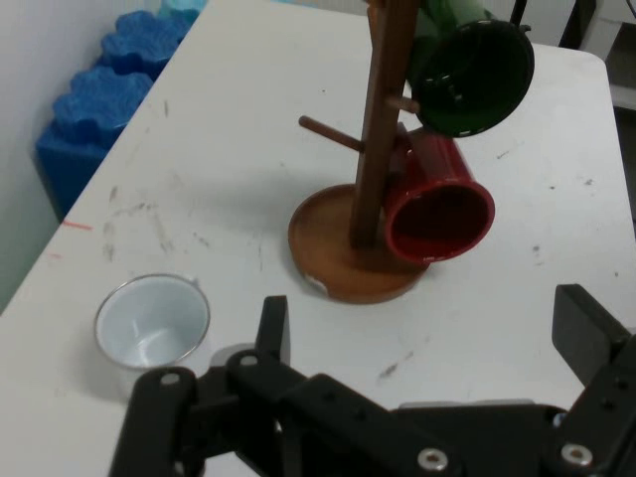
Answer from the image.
Which of the surface at (89, 443) and the surface at (136, 176) is at the front, depth-wise? Answer: the surface at (89, 443)
Who's closer to the camera, the surface at (218, 34) or the surface at (370, 174)? Answer: the surface at (370, 174)
The surface at (182, 274) to the surface at (218, 34), how far, in mm? No need to be exact. Answer: approx. 415 millimeters
Which of these two is further from the camera: the surface at (601, 197), the surface at (182, 274)? Answer: the surface at (601, 197)
